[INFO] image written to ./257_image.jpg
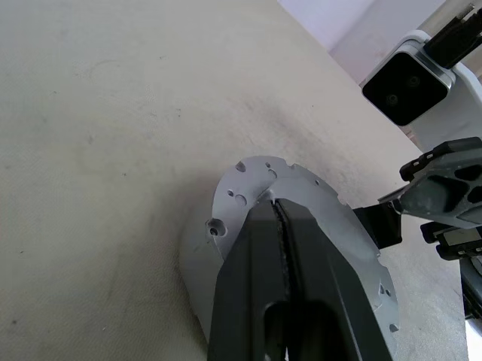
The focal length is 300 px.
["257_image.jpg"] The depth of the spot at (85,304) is 9.4 centimetres.
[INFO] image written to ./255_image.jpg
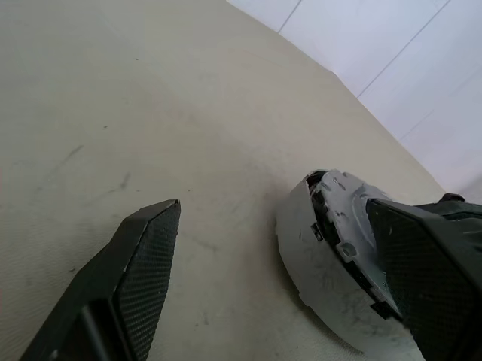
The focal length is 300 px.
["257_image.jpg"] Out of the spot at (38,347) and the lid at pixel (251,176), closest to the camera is the spot at (38,347).
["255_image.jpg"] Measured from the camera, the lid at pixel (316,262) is 11.8 centimetres away.
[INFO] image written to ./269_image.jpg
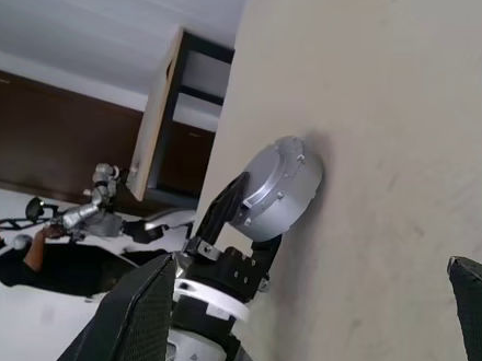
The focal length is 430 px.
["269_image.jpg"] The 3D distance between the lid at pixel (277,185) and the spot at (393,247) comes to 10.7 centimetres.
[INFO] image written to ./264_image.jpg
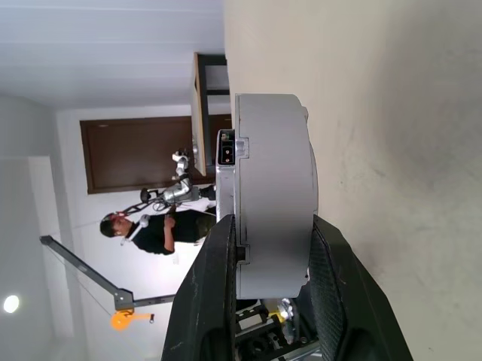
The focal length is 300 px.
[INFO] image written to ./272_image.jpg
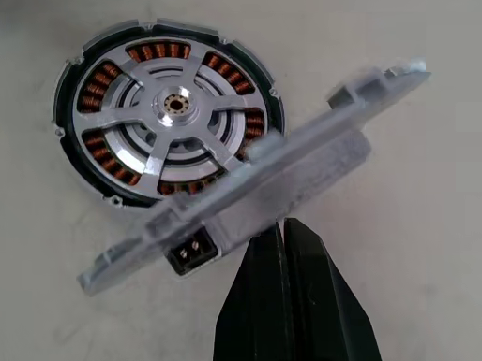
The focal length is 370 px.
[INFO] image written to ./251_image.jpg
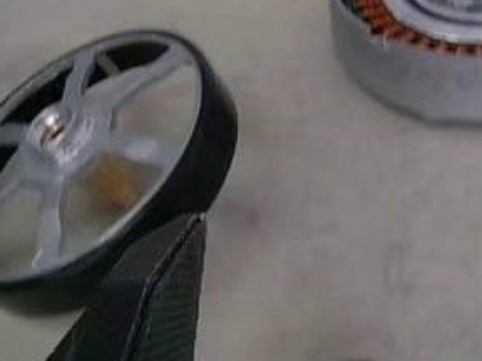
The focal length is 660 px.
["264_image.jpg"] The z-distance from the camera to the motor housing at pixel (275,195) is 8.8 centimetres.
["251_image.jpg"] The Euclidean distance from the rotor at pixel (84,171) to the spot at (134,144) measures 1.6 centimetres.
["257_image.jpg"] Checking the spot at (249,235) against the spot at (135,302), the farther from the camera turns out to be the spot at (135,302).
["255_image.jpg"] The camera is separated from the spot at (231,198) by 15.7 centimetres.
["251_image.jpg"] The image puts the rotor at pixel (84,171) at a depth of 16.8 centimetres.
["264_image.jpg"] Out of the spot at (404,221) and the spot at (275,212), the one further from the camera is the spot at (404,221).
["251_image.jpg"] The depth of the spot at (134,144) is 16.3 centimetres.
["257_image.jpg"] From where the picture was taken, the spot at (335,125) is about 33.5 centimetres away.
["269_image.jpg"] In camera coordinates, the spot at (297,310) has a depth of 32.9 centimetres.
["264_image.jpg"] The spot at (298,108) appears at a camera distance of 10.1 centimetres.
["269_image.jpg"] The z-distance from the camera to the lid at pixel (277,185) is 32.3 centimetres.
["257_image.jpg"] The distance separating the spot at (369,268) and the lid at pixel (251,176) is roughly 6.1 centimetres.
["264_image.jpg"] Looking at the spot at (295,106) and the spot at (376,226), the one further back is the spot at (376,226).
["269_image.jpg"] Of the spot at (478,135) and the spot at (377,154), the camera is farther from the spot at (377,154).
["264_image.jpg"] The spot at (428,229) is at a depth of 15.9 centimetres.
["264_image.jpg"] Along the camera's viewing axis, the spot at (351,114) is 22.4 centimetres out.
